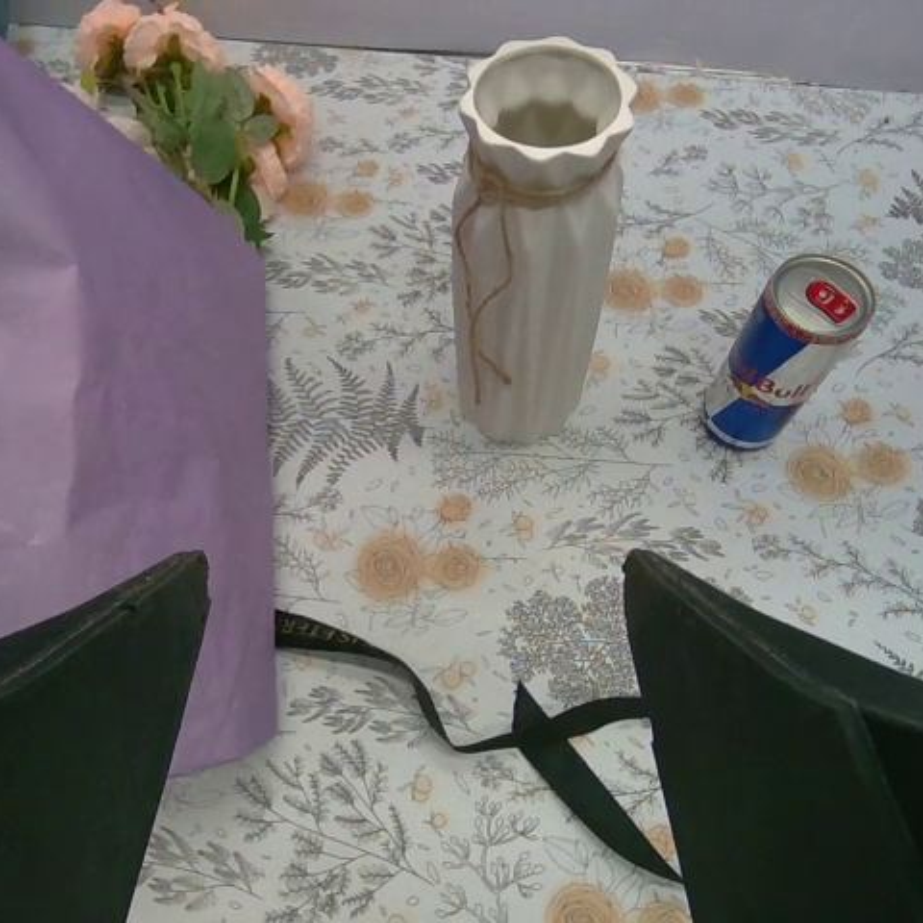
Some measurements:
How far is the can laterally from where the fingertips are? right 195 mm
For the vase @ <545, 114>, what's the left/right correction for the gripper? right 56 mm
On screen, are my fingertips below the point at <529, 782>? no
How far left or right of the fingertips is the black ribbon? right 69 mm
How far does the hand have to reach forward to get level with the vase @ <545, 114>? 254 mm
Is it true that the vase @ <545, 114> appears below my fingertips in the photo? no
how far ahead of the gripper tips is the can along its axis 218 mm
